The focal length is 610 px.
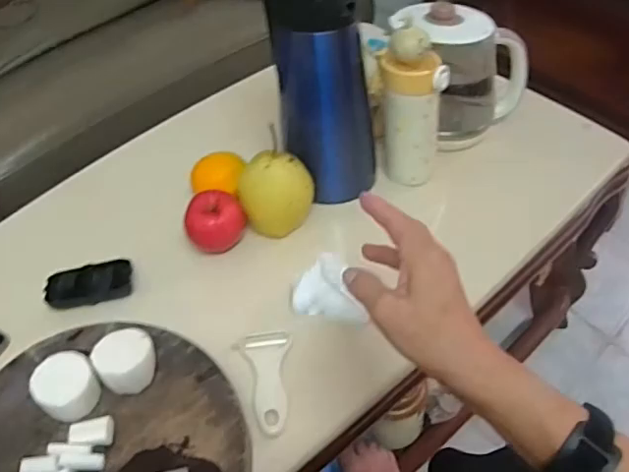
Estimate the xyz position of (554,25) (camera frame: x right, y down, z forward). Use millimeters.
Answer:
(654, -599, 1500)

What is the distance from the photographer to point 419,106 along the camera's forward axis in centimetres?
71.2

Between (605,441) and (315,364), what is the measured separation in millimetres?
338

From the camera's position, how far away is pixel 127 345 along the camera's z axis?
549 millimetres

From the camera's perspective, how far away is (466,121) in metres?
0.850

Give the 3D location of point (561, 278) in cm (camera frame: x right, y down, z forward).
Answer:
(46.8, 6.2, 108.3)

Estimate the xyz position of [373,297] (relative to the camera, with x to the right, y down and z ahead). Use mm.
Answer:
(38, 39, 386)

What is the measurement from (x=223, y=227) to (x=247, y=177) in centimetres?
6.8

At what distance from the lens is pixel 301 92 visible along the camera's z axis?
2.345 feet

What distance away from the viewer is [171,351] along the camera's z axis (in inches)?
23.07

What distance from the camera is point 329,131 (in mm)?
739

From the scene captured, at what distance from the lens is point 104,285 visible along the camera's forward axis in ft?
2.278

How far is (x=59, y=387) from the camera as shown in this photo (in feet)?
1.679

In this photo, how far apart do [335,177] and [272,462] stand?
38.0cm

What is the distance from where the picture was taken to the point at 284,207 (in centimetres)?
72.7
